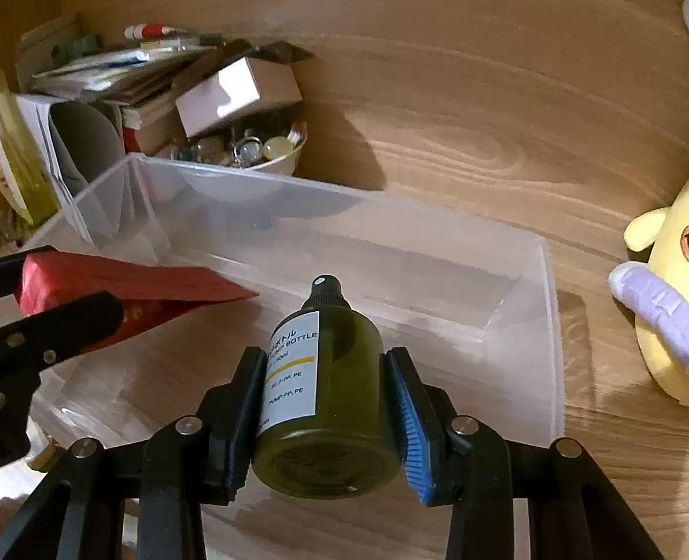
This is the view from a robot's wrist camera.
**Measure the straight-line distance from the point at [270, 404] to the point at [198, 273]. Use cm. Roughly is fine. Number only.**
14

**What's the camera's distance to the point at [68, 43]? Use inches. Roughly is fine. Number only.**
10

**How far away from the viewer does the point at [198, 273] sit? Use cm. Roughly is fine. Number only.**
20

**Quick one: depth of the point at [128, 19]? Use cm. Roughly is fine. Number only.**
25

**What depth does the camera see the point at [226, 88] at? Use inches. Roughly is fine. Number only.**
8

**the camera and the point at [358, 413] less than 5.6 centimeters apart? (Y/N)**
N

